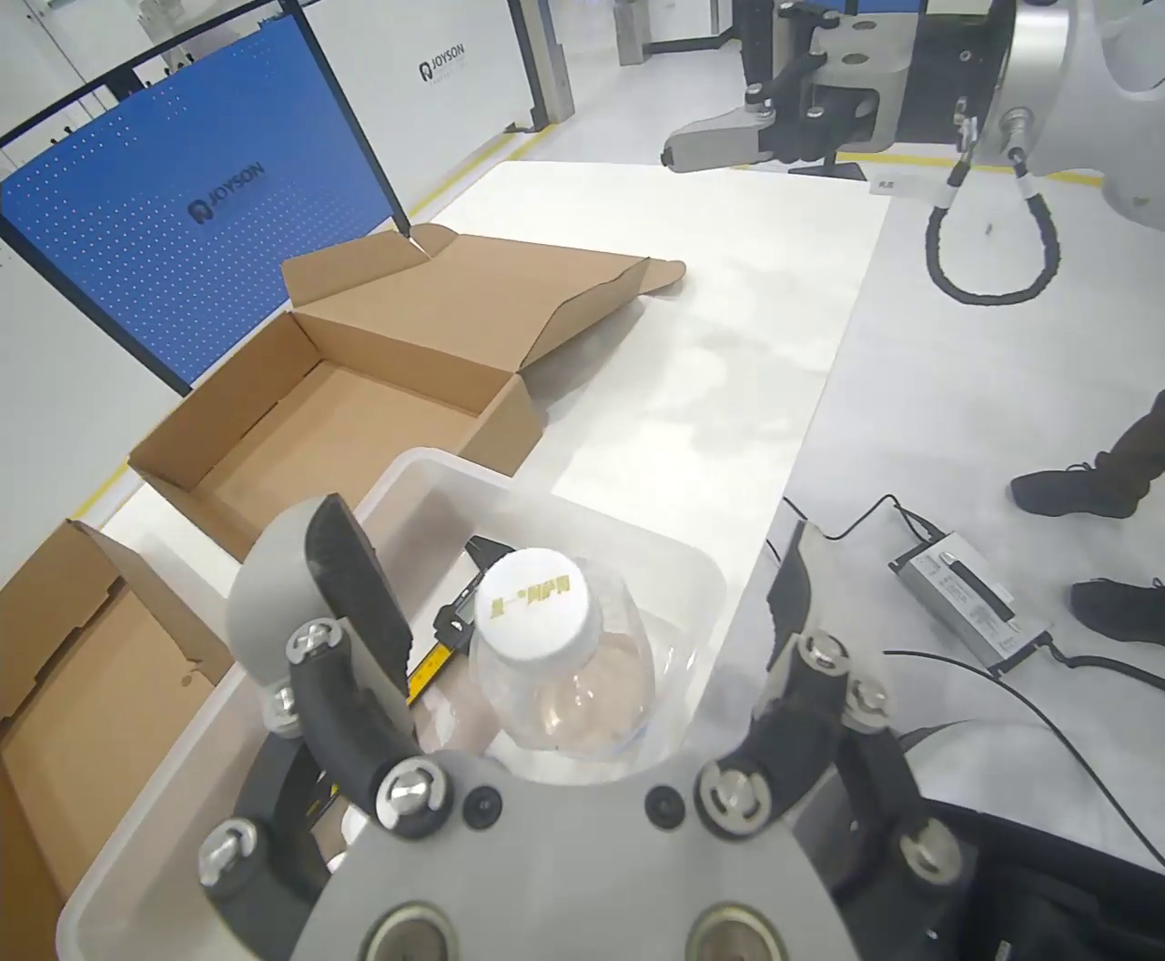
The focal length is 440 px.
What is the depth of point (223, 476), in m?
0.435
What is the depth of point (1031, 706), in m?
0.712
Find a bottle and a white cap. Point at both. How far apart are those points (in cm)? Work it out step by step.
Bottle: pixel (560, 655), depth ≈ 10.3 cm
White cap: pixel (535, 615), depth ≈ 10.6 cm
Offset across the image ≈ 1.1 cm
Depth offset = 10.6 - 10.3 = 0.3 cm
Total distance = √(offset across the image² + depth offset²) = √(1.1² + 0.3²) = 1.1 cm
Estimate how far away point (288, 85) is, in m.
1.772
